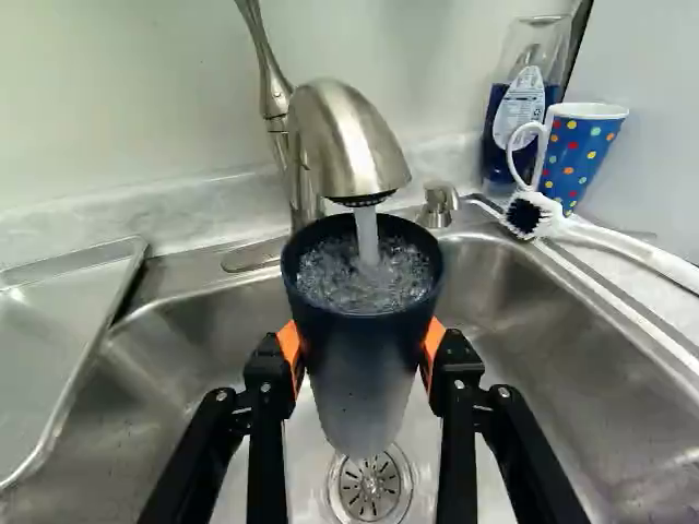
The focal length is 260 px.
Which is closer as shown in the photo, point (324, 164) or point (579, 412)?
point (324, 164)

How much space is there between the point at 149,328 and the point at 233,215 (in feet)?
0.631

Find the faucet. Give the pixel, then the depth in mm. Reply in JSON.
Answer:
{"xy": [353, 141], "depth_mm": 126}

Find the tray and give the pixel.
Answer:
(45, 343)

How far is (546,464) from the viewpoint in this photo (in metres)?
0.089

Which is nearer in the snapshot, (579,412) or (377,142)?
(377,142)

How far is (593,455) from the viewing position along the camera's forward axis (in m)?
0.288

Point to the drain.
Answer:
(374, 490)

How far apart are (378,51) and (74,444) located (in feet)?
1.830

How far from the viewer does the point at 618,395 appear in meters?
0.261

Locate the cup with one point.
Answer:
(355, 378)

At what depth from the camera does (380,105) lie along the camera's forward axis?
15.46 inches

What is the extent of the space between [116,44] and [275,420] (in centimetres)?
43.6

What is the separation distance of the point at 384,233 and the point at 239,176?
33.5cm

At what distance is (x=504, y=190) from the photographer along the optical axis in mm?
450

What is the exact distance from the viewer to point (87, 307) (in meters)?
0.316

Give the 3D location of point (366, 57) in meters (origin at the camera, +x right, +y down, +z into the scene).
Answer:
(0.009, -0.293, 0.352)

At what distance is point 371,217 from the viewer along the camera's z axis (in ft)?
0.433

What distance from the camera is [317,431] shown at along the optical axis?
343 millimetres

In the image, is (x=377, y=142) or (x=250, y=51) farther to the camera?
(x=250, y=51)

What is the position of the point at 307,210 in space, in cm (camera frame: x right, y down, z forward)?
(-6.4, -7.7, 32.3)
